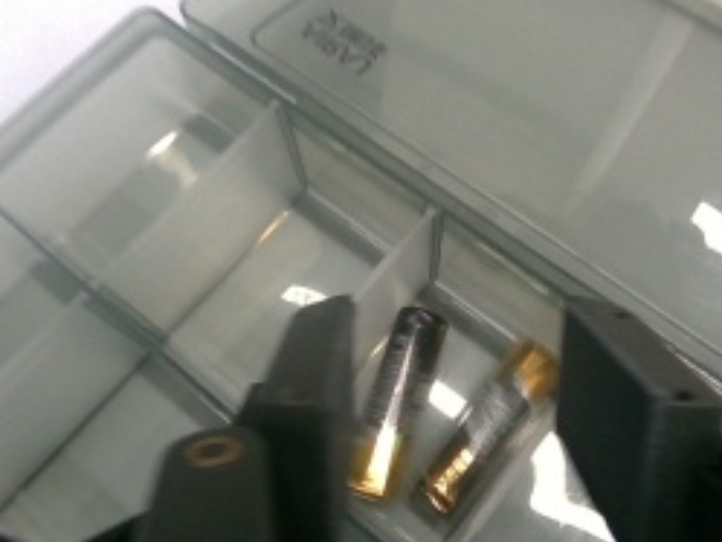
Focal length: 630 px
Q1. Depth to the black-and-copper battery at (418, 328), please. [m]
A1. 0.162 meters

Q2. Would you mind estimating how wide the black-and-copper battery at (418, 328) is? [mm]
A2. 13 millimeters

